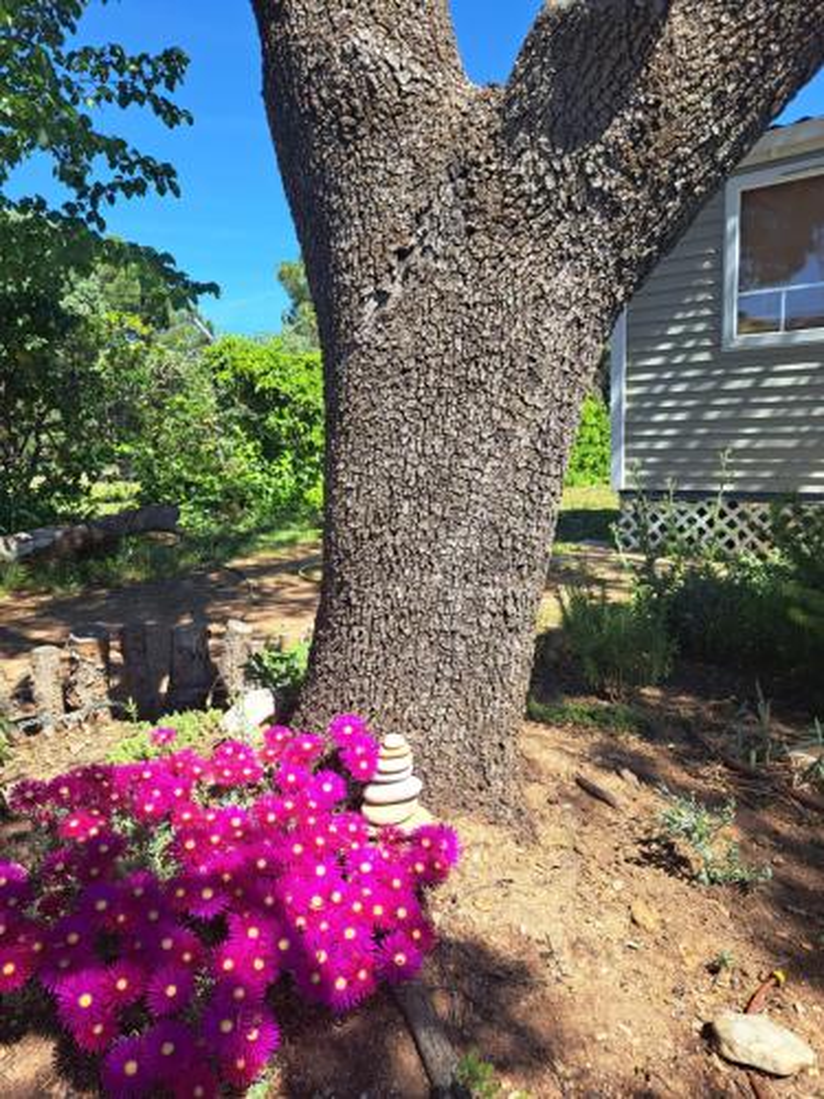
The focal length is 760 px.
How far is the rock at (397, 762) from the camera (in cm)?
216.4
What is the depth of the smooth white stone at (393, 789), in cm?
216.0
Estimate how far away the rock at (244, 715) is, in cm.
288.1
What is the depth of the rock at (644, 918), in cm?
205.6
